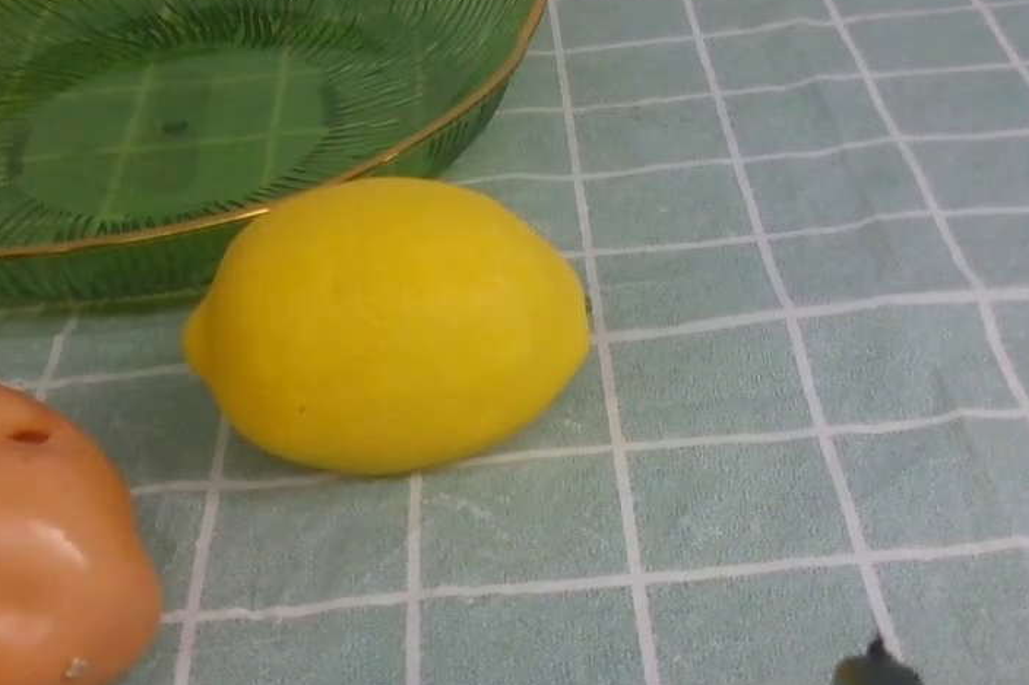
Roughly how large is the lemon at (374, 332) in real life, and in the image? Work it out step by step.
Real span ≈ 8.0 cm
Edge pixels: (235, 428), (529, 227)
Span in pixels = √((529 - 235)² + (428 - 227)²) = 356 px
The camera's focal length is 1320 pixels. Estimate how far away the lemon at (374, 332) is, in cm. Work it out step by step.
Depth = focal length × real span / span in pixels = 1320 × 8.0 / 356 = 29.7 cm
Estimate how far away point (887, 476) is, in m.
0.297
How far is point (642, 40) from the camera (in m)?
0.461
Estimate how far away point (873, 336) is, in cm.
33.3
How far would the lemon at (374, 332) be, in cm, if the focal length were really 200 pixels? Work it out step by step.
Depth = focal length × real span / span in pixels = 200 × 8.0 / 356 = 4.5 cm
